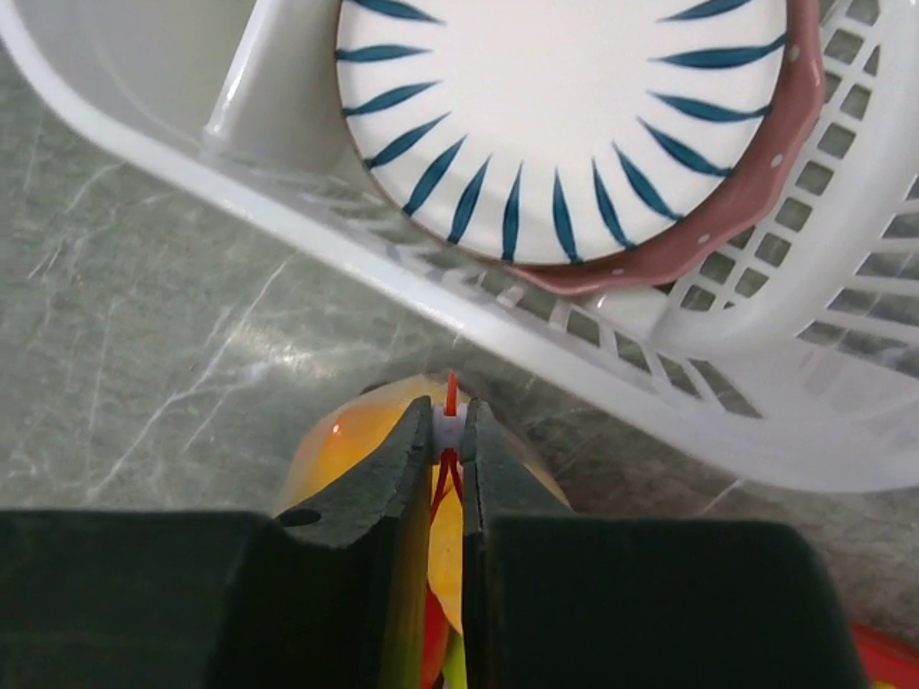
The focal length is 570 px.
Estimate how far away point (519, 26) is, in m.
0.26
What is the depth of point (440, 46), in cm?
26.9
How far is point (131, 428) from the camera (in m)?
0.39
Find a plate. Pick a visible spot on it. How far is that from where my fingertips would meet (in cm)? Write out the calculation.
Where the fingertips would meet: at (450, 411), depth ≈ 14.9 cm
Plate: at (553, 135), depth ≈ 26.6 cm
Forward = object depth - fingertip depth = 26.6 - 14.9 = 11.7 cm
Right of the fingertips ≈ 4.5 cm
Down from the fingertips ≈ -11.6 cm
Distance = sqrt(forward^2 + right^2 + down^2) = sqrt(11.7^2 + 4.5^2 + (-11.6)^2) = 17.1 cm
